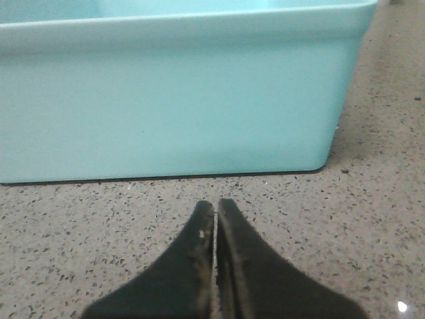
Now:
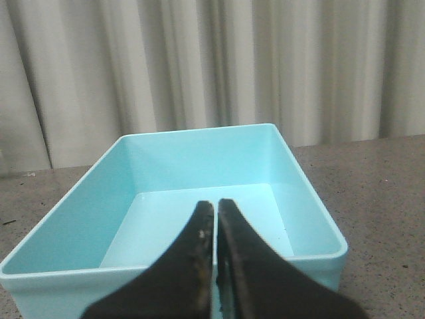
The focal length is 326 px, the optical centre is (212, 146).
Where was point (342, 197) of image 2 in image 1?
hidden
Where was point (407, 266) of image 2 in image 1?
[421, 98]
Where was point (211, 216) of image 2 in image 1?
on the gripper
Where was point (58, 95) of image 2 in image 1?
out of view
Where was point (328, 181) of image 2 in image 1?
hidden
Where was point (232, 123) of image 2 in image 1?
out of view
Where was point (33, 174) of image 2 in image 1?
out of view
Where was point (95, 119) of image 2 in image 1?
out of view
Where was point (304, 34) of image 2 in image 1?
out of view
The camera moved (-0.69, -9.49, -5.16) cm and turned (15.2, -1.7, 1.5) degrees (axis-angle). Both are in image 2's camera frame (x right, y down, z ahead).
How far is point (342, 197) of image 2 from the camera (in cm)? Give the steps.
In image 1: hidden, so can't triangulate
Depth by eye: about 49.3 cm
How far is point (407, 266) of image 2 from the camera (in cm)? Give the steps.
In image 1: (421, 98)
Lens distortion: small
Without the rotation = (421, 98) rotated by (-15.2, 1.7, -1.5) degrees = (433, 179)
Disparity in y = 179 - 266 = -87 px
Pixels from centre = 179 - 146 = 33 px
Depth = (focal length * move down - pixels from centre * move ahead) / disparity = (326 * (-9.49) - 33 * (-5.16)) / (-87) = (-3093.74 - (-170.28)) / (-87) = -2923.46 / (-87) = 33.6 cm
